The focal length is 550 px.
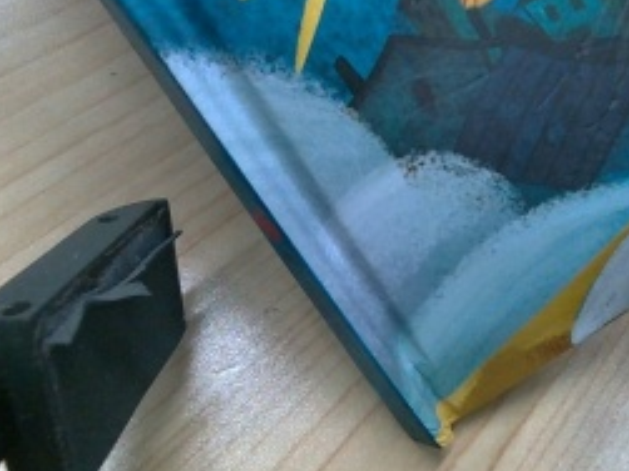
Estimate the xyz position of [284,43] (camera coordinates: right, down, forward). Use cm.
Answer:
(-0.4, -2.7, 7.7)

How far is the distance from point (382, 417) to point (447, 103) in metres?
0.06

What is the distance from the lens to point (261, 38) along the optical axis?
7.7 centimetres

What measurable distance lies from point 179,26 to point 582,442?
102 mm

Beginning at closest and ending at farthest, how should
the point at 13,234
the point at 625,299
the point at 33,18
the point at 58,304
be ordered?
the point at 58,304
the point at 625,299
the point at 13,234
the point at 33,18

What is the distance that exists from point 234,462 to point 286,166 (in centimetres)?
5.3

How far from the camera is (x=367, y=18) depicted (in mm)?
77

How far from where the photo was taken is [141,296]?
3.16 inches

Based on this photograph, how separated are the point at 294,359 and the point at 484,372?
0.04 m

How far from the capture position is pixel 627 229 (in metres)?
0.08

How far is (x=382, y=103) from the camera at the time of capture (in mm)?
80

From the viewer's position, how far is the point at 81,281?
0.232 feet

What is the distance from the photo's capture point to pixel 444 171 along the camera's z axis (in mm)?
84

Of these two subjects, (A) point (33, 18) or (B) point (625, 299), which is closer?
(B) point (625, 299)

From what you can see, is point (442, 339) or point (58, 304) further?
point (442, 339)

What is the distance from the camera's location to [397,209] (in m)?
0.09

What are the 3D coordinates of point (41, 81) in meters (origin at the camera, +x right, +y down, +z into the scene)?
(-0.063, -0.036, 0.136)

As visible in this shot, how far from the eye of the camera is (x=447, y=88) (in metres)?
0.08

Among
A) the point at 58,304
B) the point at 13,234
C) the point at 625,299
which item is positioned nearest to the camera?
the point at 58,304

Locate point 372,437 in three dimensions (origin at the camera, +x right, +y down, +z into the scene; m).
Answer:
(0.011, 0.037, 0.100)

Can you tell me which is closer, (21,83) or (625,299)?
(625,299)

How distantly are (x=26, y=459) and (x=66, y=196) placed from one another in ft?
0.22
